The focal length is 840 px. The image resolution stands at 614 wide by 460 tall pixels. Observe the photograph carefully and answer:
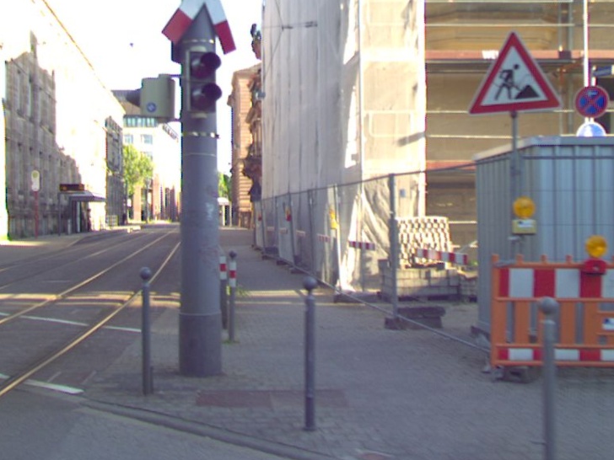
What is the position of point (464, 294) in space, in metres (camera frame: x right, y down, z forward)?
(2.63, 1.06, 14.56)

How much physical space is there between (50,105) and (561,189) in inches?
2168

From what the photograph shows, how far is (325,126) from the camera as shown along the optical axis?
18.9 metres

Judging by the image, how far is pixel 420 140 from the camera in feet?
51.0

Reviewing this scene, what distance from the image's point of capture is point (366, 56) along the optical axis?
1538 centimetres

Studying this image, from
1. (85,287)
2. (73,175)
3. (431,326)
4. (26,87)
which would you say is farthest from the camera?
(73,175)

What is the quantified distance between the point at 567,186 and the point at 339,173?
9213 mm

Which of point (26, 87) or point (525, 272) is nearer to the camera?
point (525, 272)

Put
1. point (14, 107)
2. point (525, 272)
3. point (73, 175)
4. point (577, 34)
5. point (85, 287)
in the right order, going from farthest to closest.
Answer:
point (73, 175), point (14, 107), point (85, 287), point (577, 34), point (525, 272)

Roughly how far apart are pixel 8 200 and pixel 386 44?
109 ft

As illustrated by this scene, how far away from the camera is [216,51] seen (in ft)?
24.6

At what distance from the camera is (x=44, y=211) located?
55346 mm

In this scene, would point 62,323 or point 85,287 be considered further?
point 85,287

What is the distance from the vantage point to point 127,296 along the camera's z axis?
16.4 m

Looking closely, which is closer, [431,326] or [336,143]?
[431,326]

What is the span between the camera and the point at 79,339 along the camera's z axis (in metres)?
10.5

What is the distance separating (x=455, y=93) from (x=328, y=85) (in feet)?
9.08

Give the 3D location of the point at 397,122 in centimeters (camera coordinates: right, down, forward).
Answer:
(200, -236, 1902)

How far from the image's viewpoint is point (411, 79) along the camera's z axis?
56.1ft

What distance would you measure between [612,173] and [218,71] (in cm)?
378

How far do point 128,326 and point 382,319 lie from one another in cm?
379

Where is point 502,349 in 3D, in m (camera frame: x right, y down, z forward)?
(2.04, 1.21, 9.11)

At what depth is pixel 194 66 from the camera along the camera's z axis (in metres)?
7.55
